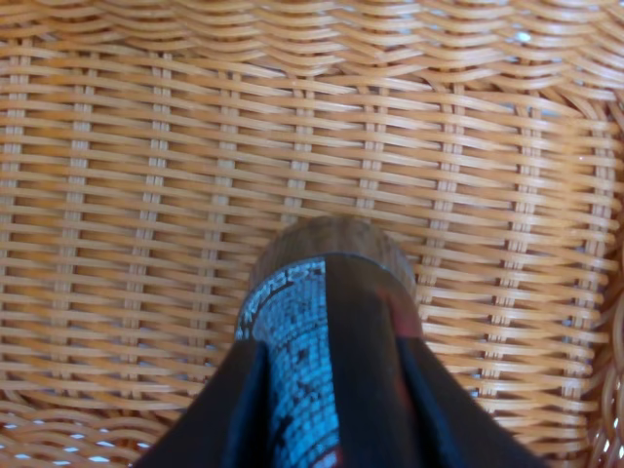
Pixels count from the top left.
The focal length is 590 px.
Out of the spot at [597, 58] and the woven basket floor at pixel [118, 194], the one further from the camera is the woven basket floor at pixel [118, 194].
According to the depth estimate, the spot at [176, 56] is 0.18 meters from the camera.
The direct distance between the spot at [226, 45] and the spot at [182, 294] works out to 0.08 meters.
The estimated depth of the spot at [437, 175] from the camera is 0.17 meters.
